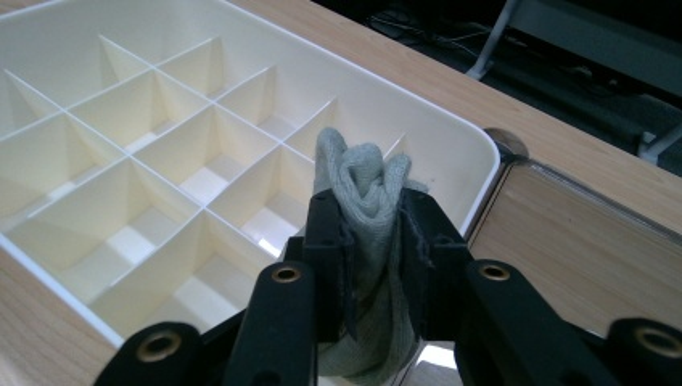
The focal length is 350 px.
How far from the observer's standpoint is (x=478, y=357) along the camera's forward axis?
6.7cm

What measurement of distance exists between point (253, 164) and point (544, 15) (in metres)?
1.109

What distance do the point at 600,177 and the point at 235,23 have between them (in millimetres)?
341

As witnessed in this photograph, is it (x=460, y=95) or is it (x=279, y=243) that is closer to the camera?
(x=279, y=243)

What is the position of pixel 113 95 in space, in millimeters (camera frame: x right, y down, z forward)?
(-150, -65, 230)

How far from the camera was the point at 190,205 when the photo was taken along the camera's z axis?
0.191 metres

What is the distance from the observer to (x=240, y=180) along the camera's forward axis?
7.93 inches

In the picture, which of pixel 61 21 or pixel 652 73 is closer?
pixel 61 21

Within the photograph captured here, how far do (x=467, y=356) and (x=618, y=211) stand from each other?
305 millimetres

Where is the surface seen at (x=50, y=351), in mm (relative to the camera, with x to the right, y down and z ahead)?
(-146, 80, 176)

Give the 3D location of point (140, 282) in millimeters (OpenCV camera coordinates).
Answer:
(-97, 43, 169)

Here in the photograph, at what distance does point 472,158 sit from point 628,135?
1.375 meters

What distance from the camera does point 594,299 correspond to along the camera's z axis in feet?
0.781

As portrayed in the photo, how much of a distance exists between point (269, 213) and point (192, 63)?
0.137m

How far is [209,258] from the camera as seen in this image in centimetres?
21.5

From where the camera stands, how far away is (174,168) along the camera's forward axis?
232mm

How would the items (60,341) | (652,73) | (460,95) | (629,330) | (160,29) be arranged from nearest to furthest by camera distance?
(629,330), (60,341), (160,29), (460,95), (652,73)

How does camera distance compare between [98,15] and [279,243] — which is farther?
[98,15]

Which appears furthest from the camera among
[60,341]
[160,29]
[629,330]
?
[160,29]

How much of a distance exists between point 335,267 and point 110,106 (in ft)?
0.762

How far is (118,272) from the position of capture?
20.3 cm

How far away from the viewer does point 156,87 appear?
0.254m

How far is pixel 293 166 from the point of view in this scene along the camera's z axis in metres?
0.226
